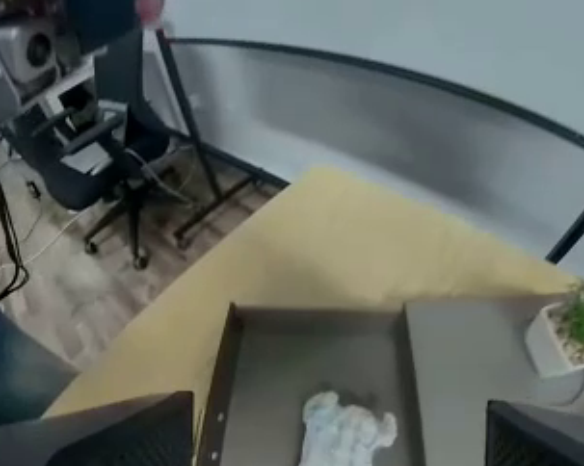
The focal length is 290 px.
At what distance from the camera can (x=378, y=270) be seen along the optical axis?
324 mm

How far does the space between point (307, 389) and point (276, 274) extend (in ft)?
0.466

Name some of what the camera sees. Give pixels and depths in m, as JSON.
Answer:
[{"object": "box", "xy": [205, 457], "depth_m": 0.196}]

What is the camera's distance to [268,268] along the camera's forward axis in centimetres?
35.1

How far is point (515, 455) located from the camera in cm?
4.6

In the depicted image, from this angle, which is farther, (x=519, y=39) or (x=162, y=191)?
(x=162, y=191)

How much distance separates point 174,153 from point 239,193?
21.75 inches

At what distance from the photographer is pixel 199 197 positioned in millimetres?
1771

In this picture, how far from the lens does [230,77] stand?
4.039 ft

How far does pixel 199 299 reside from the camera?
0.334 metres

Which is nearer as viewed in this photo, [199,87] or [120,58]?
[120,58]

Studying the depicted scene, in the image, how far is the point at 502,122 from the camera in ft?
1.932

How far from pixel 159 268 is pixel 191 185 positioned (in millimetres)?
602

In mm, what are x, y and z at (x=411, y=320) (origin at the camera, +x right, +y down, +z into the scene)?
(99, 73, 222)

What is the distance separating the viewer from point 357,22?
44.0 cm

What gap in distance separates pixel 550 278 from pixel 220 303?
400 mm

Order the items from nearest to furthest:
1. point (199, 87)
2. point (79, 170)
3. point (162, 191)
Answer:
1. point (79, 170)
2. point (199, 87)
3. point (162, 191)

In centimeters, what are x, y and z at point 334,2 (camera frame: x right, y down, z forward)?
(5.9, -40.4, 44.3)
